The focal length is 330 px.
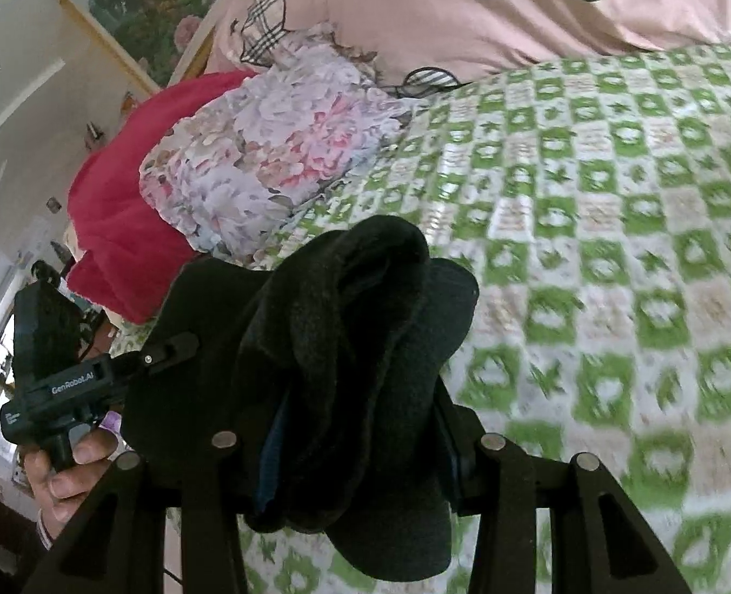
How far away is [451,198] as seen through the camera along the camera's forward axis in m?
0.326

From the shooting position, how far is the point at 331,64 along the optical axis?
1.471ft

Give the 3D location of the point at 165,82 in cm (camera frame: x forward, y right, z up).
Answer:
(100.6, -85.0, 91.3)

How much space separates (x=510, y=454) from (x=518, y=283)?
188 millimetres

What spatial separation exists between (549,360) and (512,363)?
0.084 feet

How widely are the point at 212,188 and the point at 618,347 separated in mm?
555

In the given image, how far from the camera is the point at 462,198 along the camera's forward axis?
12.43 inches

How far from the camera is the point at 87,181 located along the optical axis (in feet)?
1.726

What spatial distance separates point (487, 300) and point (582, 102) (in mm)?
262

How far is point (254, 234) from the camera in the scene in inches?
19.96

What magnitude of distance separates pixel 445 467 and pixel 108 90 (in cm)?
225.2

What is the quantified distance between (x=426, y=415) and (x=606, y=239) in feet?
0.696

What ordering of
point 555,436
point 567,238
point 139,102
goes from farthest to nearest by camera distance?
point 139,102 > point 567,238 > point 555,436

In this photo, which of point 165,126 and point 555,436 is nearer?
point 555,436

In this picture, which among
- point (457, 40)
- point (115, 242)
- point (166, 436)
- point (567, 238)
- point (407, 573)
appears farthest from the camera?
point (115, 242)

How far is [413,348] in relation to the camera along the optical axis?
10.7 centimetres

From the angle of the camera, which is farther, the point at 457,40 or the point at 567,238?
the point at 457,40

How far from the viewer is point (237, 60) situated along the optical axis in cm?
53.5

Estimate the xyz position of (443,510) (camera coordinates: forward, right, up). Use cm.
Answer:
(9.1, 2.6, -7.0)

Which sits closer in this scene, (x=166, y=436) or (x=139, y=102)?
(x=166, y=436)

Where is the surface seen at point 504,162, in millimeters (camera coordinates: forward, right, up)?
(304, 145, 139)

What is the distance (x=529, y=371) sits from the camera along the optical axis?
19.2 centimetres

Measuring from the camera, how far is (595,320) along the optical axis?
0.179 meters
